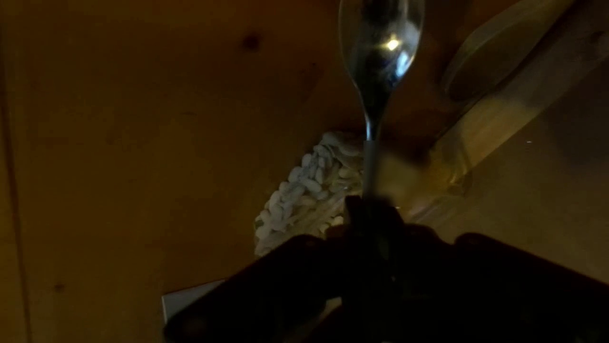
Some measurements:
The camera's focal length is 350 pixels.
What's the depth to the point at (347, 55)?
That's 0.14 metres.

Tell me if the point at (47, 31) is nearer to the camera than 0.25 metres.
Yes.

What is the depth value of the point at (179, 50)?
It's roughly 0.18 metres from the lens.

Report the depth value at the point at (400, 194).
It's 0.30 metres away.

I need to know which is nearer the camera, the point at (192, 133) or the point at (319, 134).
That's the point at (192, 133).

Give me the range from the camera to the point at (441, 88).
0.26 metres.

